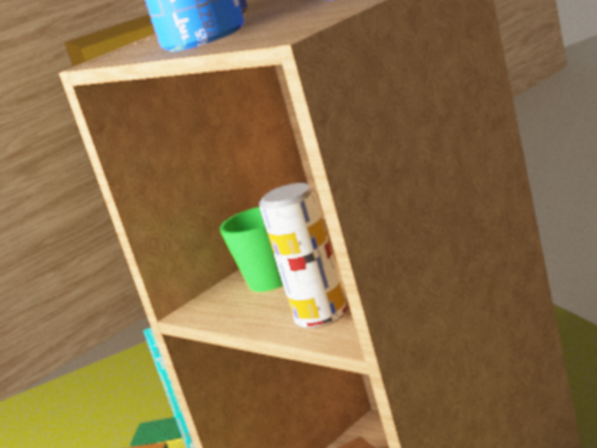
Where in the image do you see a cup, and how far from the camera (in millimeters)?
[252, 249], 1060 millimeters

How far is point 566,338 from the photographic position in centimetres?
141.8

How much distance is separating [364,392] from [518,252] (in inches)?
15.88

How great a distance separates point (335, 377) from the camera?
1.299m

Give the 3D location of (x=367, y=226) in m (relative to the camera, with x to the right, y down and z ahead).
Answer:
(0.058, 0.003, 0.848)

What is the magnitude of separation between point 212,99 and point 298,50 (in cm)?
36.3

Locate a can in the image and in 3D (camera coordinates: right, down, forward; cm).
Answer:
(304,255), at (0.5, 3.0, 93.5)

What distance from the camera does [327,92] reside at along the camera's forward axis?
2.643 ft

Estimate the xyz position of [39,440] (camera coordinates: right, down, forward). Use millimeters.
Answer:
(-410, 342, 1557)

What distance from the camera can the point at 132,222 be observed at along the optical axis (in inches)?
41.65

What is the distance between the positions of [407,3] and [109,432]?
908 millimetres

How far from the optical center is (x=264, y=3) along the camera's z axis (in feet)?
3.505

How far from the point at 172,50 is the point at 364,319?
1.001 ft

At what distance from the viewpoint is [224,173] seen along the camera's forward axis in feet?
3.763

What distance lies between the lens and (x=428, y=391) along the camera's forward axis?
0.921 meters

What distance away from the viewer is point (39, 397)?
170.7cm
